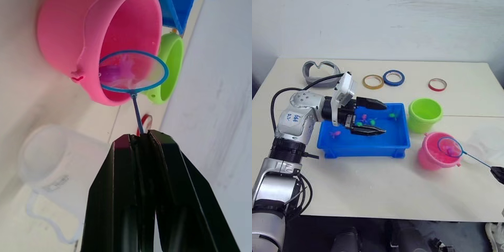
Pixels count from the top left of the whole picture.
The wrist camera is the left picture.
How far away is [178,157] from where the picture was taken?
0.222 ft

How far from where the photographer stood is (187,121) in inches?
30.59

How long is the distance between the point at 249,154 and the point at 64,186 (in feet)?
2.25

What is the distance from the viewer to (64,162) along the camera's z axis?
217 millimetres

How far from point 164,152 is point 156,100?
26.6 centimetres

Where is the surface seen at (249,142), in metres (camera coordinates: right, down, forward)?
(0.419, 0.055, 0.693)

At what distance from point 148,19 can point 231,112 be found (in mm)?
620

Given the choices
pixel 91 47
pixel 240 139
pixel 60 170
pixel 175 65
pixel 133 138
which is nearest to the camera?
pixel 133 138

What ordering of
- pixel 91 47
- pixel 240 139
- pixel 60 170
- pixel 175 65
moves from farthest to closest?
pixel 240 139 → pixel 175 65 → pixel 60 170 → pixel 91 47

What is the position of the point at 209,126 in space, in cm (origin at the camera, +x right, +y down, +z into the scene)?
(30.2, 0.1, 74.6)

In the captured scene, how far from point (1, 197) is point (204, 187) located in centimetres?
24.2

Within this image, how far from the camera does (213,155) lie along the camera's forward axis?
740 millimetres

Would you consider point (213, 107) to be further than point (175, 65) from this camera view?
Yes

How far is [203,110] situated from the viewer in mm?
753

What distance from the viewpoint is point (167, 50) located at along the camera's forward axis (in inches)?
12.20

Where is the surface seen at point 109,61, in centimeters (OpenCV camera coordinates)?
(-1.9, -7.2, 22.9)

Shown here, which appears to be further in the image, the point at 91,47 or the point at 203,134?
the point at 203,134

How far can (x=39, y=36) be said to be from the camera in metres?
0.19

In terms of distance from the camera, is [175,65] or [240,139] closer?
[175,65]

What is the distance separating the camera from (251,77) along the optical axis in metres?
0.68

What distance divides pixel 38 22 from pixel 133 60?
0.10 metres

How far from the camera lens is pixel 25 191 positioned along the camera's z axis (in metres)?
0.26

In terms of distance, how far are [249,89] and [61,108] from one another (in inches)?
26.21
